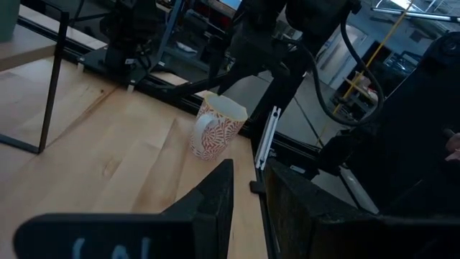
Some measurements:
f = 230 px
With a tolerance of 1 in, is the gripper pointed at the patterned mug? Write 1 for yes and 0 for no.
0
Is the patterned mug still farther away than 24 in along the line the tool tip is pointing? Write 1 for yes and 0 for no.
0
